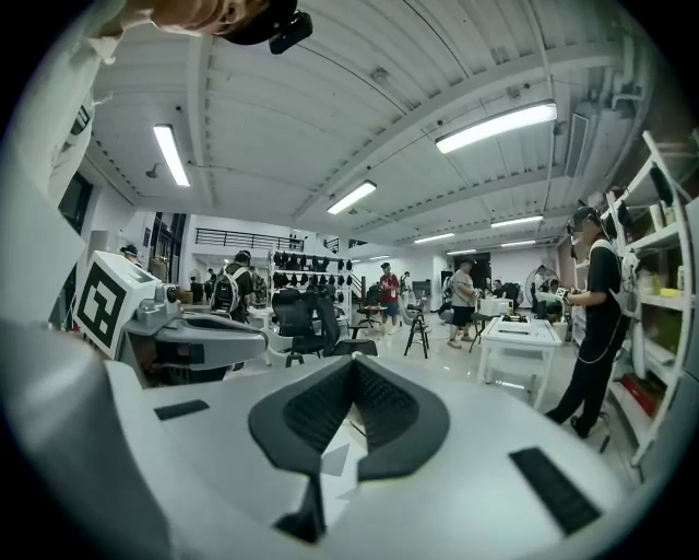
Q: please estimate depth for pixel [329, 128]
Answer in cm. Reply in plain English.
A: Pixel [329, 128] sits 146.2 centimeters from the camera.
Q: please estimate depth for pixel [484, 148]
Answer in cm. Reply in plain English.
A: Pixel [484, 148] sits 145.5 centimeters from the camera.
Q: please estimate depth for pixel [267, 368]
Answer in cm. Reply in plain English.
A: Pixel [267, 368] sits 189.5 centimeters from the camera.
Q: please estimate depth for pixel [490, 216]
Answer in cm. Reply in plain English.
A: Pixel [490, 216] sits 328.9 centimeters from the camera.
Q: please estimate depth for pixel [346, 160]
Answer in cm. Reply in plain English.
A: Pixel [346, 160] sits 201.9 centimeters from the camera.
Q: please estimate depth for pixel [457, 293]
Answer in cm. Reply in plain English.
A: Pixel [457, 293] sits 263.6 centimeters from the camera.
